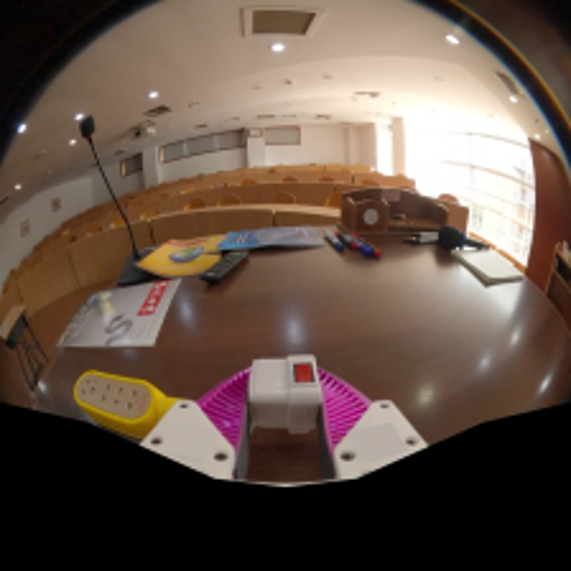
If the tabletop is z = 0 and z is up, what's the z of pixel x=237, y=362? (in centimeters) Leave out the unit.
0.0
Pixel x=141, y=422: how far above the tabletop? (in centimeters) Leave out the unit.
3.6
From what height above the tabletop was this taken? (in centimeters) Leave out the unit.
20.4
